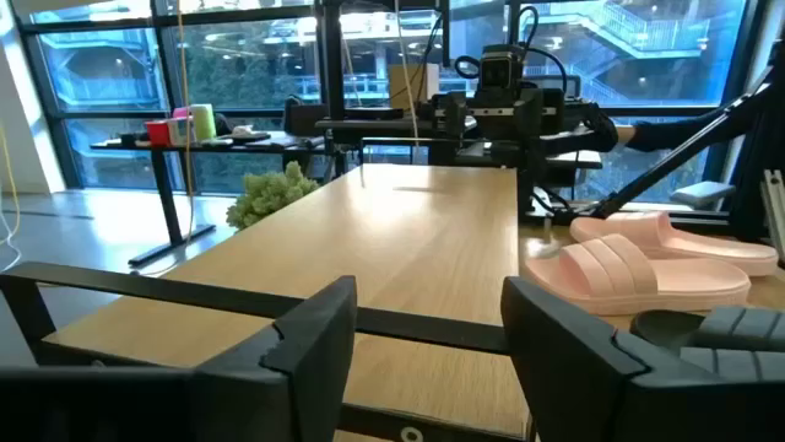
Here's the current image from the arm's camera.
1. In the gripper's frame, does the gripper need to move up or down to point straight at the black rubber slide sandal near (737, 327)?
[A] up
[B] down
B
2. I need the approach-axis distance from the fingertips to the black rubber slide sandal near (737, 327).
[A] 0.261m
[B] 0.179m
B
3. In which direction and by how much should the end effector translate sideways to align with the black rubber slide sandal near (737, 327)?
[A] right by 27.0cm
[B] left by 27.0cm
A
